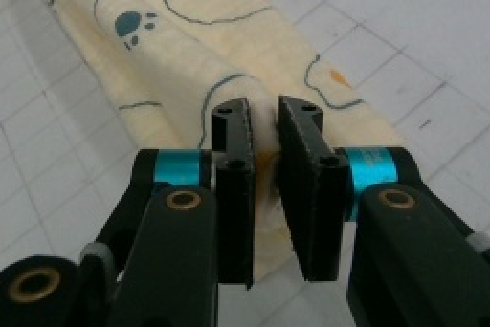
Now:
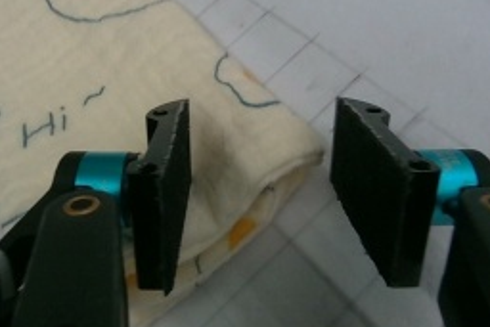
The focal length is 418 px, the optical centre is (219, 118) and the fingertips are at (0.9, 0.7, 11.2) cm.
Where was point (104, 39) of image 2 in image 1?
[213, 39]
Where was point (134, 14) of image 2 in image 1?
[241, 20]
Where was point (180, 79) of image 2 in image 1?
[275, 80]
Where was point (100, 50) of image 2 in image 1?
[209, 49]
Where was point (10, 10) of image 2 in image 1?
[130, 2]
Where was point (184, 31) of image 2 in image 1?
[282, 37]
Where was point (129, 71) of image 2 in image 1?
[232, 70]
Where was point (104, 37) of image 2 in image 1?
[213, 38]
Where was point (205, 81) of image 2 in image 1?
[296, 84]
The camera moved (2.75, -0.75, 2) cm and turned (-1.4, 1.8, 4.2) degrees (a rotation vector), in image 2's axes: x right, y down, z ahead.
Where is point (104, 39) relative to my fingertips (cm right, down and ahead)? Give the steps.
In image 1: (213, 39)
Lens distortion: small
With the camera's turn undone = (213, 39) rotated by (1.4, -1.8, -4.2) degrees = (194, 29)
Disparity in x = 194 - 104 = 90 px
Pixels from centre = 194 - 219 = -25 px
Depth = (focal length · move right - pixels from centre · move ahead) / disparity = (418 · 2.75 - (-25) · 2) / 90 = (1149.5 - (-50)) / 90 = 1199.5 / 90 = 13.3 cm
Right of the camera = (x - centre x) · depth / focal length = (104 - 219) · 13.3 / 418 = -3.7 cm
Down from the camera = (y - centre y) · depth / focal length = (39 - 118) · 13.3 / 418 = -2.5 cm
Offset = (right, down, depth) - fingertips = (-3.7, -2.5, 13.3) - (0.9, 0.7, 11.2) = (-4.6, -3.2, 2.1) cm
If I closed now, would that point be between the fingertips? no
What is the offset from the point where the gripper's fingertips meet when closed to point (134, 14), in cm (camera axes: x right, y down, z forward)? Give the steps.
In image 1: (241, 20)
Lens distortion: small
With the camera's turn undone = (241, 20) rotated by (1.4, -1.8, -4.2) degrees = (220, 8)
Disparity in x = 220 - 134 = 86 px
Pixels from centre = 220 - 219 = 1 px
Depth = (focal length · move right - pixels from centre · move ahead) / disparity = (418 · 2.75 - 1 · 2) / 86 = (1149.5 - 2) / 86 = 1147.5 / 86 = 13.3 cm
Right of the camera = (x - centre x) · depth / focal length = (134 - 219) · 13.3 / 418 = -2.7 cm
Down from the camera = (y - centre y) · depth / focal length = (14 - 118) · 13.3 / 418 = -3.3 cm
Offset = (right, down, depth) - fingertips = (-2.7, -3.3, 13.3) - (0.9, 0.7, 11.2) = (-3.6, -4.0, 2.1) cm
If I closed now, would that point be between the fingertips? no
